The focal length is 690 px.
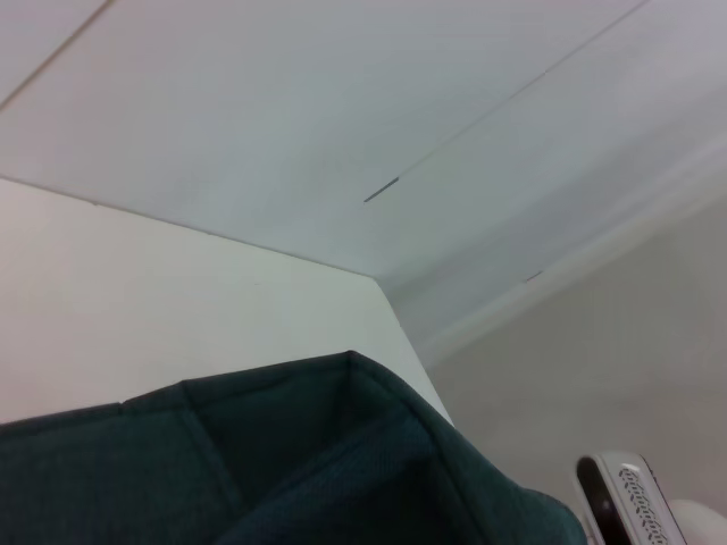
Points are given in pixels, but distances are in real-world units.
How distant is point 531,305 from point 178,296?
1.062 m

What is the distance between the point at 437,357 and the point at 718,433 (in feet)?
1.844

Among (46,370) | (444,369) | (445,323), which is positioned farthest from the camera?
(444,369)

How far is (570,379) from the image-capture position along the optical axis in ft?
4.753

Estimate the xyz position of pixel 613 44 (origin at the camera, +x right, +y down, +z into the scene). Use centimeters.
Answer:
(22.5, -20.3, 61.2)

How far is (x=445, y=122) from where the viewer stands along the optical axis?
613mm

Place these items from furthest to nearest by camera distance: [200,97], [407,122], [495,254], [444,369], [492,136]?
[444,369], [495,254], [492,136], [407,122], [200,97]

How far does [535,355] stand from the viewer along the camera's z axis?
1476 millimetres

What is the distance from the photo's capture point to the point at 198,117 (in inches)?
18.45

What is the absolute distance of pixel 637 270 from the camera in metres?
1.412

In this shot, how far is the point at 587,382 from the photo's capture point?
1437 millimetres

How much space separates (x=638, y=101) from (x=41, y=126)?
1.975 feet

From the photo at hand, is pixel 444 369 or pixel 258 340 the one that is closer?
pixel 258 340

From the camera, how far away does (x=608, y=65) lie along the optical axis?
2.115 feet

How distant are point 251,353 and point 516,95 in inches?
12.87

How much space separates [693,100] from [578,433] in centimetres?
81.8

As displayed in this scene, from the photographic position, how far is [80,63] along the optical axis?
0.387m

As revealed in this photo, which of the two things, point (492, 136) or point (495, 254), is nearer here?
point (492, 136)

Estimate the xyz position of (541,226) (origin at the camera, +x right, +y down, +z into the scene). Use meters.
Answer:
(0.271, -0.072, 1.020)

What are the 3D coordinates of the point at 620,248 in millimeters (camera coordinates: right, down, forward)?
(520, -54, 1371)

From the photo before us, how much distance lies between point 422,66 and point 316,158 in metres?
0.117

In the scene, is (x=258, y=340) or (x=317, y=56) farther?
(x=258, y=340)

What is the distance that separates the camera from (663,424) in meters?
1.383
